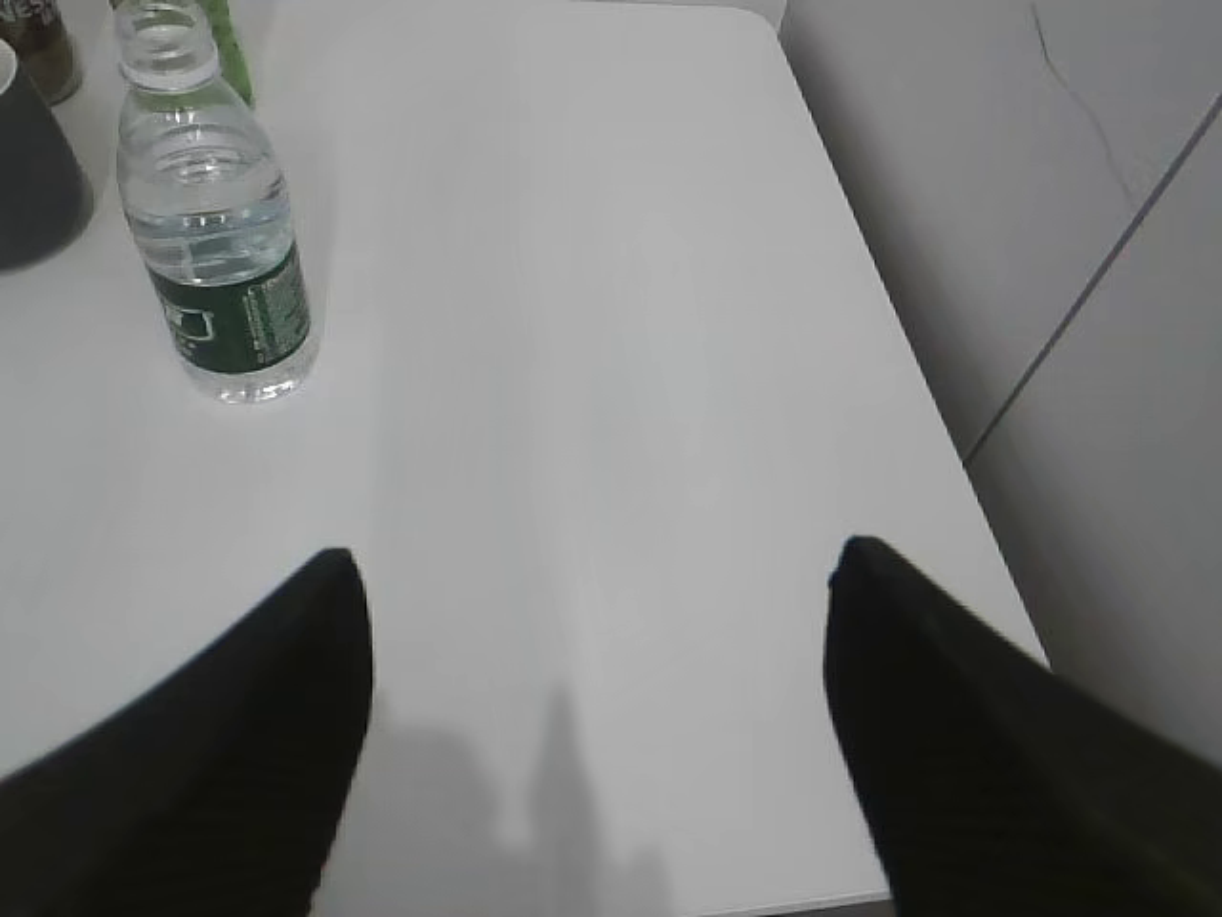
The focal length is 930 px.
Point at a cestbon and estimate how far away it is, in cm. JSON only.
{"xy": [209, 249], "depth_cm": 34.6}
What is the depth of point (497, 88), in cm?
58.4
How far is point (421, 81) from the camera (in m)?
0.577
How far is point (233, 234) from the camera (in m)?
0.347
